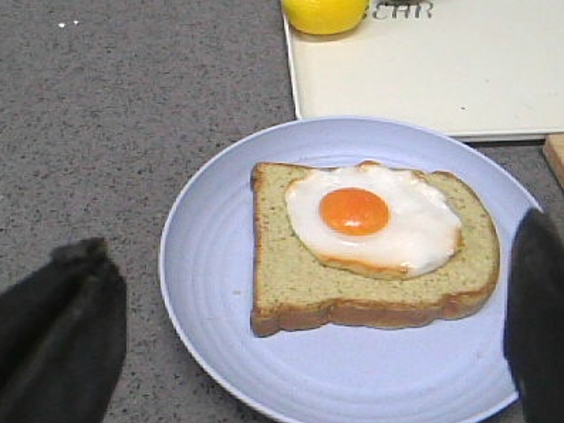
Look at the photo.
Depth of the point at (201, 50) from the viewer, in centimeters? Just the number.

57.7

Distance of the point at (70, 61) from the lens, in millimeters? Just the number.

563

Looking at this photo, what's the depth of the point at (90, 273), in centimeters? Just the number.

9.9

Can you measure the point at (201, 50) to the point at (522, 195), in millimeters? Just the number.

294

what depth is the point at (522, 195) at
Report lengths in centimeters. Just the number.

41.8

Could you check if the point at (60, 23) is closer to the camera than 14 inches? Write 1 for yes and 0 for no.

0

